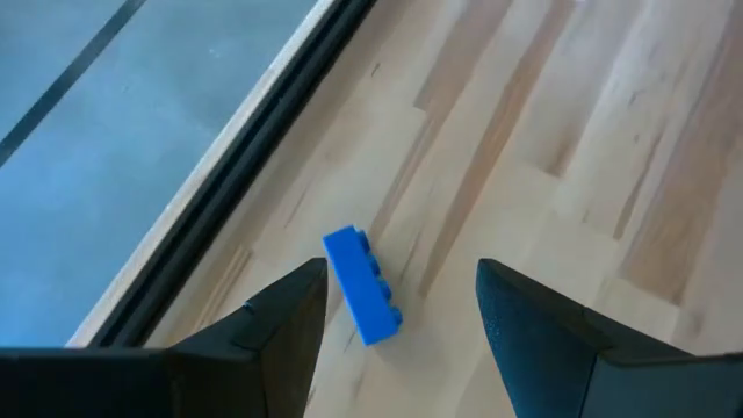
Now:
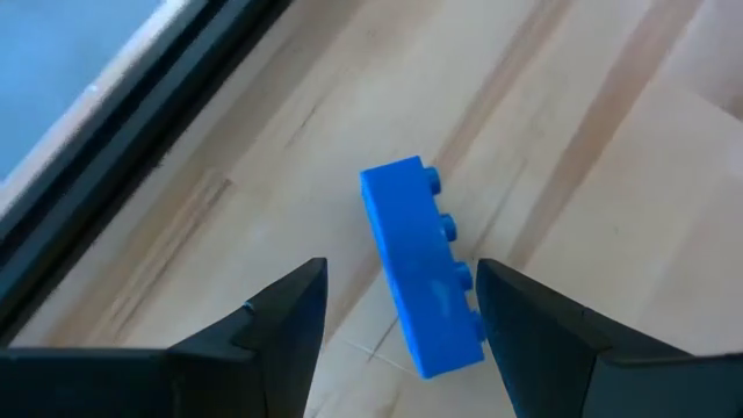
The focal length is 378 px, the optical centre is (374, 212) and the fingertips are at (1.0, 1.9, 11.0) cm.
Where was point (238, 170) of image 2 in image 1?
[257, 243]
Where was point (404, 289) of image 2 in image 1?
[352, 300]
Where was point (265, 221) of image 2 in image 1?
[274, 273]
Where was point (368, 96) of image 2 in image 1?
[329, 191]
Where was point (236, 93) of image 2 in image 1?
[253, 197]
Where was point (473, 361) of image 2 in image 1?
[393, 334]
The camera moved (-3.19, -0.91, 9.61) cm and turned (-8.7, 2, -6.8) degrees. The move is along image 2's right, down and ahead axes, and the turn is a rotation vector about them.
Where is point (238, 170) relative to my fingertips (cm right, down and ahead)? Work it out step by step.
Match in image 1: (257, 243)
Lens distortion: small
With the camera's turn undone = (257, 243) rotated by (8.7, -2, 6.8) degrees = (243, 171)
Parallax in x = 243 - 238 = 5 px, too small to triangulate
Depth by eye ≈ 14.9 cm
Right of the camera = (x - centre x) · depth / focal length = (238 - 374) · 14.9 / 378 = -5.4 cm
Down from the camera = (y - centre y) · depth / focal length = (170 - 212) · 14.9 / 378 = -1.7 cm
From the fingertips = (right, down, depth) - fingertips = (-5.4, -1.7, 14.9) - (1.0, 1.9, 11.0) = (-6.4, -3.6, 3.9) cm
If I closed now, would that point be between the fingertips? no
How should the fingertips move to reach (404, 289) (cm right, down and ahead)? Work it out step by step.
Match in image 1: (352, 300)
Lens distortion: small
With the camera's turn undone = (352, 300) rotated by (8.7, -2, 6.8) degrees = (333, 238)
Parallax in x = 333 - 404 = -71 px
Pixels from centre = 333 - 374 = -41 px
Depth = (focal length · move right - pixels from centre · move ahead) / parallax = (378 · (-3.19) - (-41) · 9.61) / (-71) = (-1205.82 - (-394.01)) / (-71) = -811.81 / (-71) = 11.4 cm
Right of the camera = (x - centre x) · depth / focal length = (404 - 374) · 11.4 / 378 = 0.9 cm
Down from the camera = (y - centre y) · depth / focal length = (289 - 212) · 11.4 / 378 = 2.3 cm
From the fingertips = (right, down, depth) - fingertips = (0.9, 2.3, 11.4) - (1.0, 1.9, 11.0) = (-0.1, 0.4, 0.4) cm
If I closed now, would that point be between the fingertips? yes
